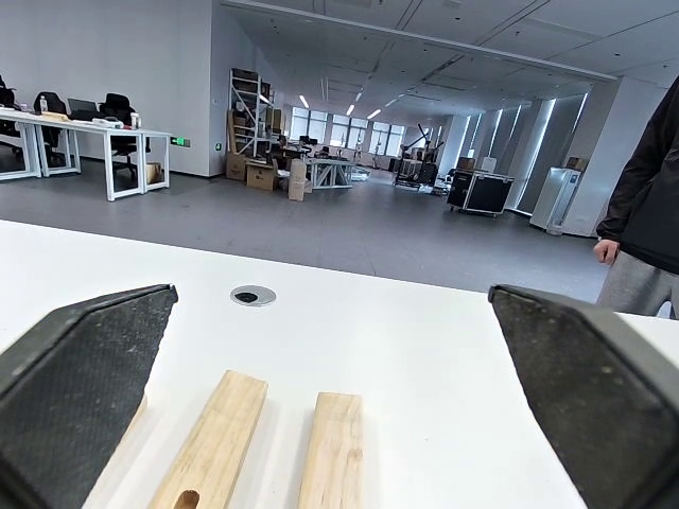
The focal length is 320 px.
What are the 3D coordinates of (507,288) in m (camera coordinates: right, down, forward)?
(0.047, 0.004, 0.088)

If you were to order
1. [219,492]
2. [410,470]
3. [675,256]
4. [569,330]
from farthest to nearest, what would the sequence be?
[675,256], [410,470], [219,492], [569,330]

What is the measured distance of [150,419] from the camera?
0.227 m

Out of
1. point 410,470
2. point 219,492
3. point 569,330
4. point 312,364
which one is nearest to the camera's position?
point 569,330

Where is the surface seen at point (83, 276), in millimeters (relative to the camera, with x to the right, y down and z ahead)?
(-308, 1, 396)

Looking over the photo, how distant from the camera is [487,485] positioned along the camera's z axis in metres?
0.222

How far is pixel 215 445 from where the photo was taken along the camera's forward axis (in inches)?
7.60

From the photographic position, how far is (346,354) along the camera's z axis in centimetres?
33.5

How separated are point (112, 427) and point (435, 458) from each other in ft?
0.750

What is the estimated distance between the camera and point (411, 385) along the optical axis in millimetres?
306

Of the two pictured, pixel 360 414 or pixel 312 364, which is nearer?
pixel 360 414

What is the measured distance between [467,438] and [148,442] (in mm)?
233

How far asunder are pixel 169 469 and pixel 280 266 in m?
0.364

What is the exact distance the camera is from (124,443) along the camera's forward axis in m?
0.208

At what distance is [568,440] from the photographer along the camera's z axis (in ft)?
0.212

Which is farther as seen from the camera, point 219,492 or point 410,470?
point 410,470

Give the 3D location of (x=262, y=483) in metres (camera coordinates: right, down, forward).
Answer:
(-0.044, 0.127, 0.199)

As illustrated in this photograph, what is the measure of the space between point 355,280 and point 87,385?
46.1 centimetres

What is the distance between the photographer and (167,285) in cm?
9.5

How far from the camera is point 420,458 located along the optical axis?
0.768 ft

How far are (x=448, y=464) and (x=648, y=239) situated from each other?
3.615 ft

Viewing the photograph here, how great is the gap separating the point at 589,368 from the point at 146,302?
99mm

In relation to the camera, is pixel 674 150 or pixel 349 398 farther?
pixel 674 150
